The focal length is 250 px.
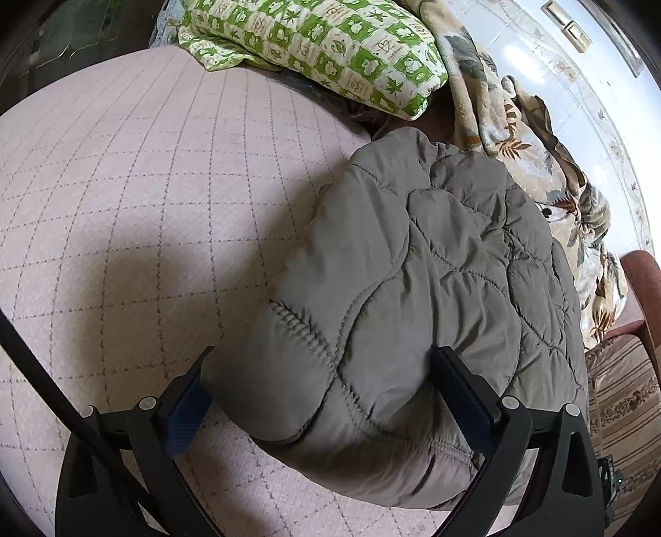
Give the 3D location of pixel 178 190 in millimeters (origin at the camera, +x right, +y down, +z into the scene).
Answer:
(-111, -63, 157)

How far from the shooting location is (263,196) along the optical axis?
7.85 inches

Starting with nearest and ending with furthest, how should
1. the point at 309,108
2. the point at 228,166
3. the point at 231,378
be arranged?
the point at 231,378 → the point at 228,166 → the point at 309,108

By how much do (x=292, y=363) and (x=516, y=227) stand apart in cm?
21.8

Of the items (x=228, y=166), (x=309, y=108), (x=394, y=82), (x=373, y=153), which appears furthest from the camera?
(x=309, y=108)

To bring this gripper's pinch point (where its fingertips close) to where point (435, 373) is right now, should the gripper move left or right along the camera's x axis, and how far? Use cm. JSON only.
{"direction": "right", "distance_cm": 4.5}

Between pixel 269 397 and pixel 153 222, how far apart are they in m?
0.137

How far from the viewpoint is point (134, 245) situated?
0.395 ft

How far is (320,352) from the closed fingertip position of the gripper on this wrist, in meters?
0.055

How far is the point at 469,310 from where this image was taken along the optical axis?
0.351ft

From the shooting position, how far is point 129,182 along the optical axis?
135 millimetres

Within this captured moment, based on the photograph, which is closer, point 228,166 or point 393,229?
point 393,229

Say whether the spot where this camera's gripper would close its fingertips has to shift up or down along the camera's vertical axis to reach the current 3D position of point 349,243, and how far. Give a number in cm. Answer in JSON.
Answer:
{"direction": "up", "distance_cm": 4.7}

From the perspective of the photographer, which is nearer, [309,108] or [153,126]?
[153,126]

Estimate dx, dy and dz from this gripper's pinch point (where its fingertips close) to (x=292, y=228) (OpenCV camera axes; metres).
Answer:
(-0.029, -0.072, 0.067)

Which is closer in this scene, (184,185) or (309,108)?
(184,185)

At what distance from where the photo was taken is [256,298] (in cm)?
15.0

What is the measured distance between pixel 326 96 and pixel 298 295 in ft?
1.411

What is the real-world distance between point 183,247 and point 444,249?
15.3 cm

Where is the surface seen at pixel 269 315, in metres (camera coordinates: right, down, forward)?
(-0.019, 0.012, 0.078)

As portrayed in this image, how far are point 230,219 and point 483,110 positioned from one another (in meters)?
0.375

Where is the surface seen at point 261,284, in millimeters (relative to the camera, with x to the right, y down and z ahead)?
(-43, 6, 157)

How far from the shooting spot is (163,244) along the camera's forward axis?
0.132 meters

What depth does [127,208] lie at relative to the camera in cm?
12.7

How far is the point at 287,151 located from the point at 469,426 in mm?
280

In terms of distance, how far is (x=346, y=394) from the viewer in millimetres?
76

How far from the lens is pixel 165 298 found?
118 mm
